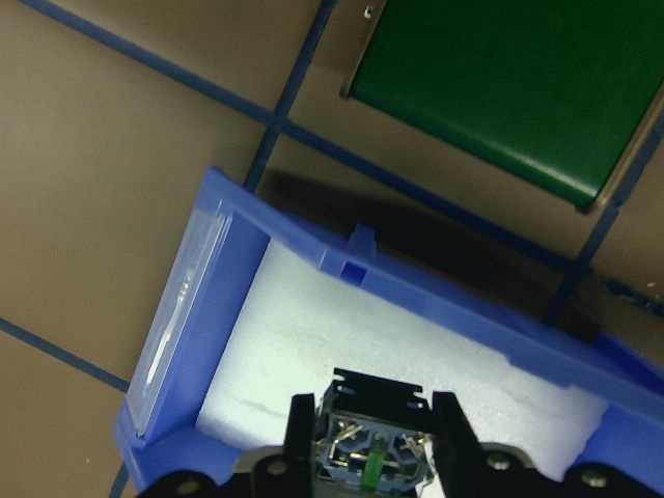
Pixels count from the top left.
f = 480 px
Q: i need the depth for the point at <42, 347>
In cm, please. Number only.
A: 38.6
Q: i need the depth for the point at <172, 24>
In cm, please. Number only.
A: 33.6
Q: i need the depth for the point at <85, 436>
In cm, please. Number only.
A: 39.5
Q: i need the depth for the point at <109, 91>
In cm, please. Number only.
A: 34.7
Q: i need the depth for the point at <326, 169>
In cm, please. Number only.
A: 34.3
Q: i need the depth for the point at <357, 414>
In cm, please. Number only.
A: 15.3
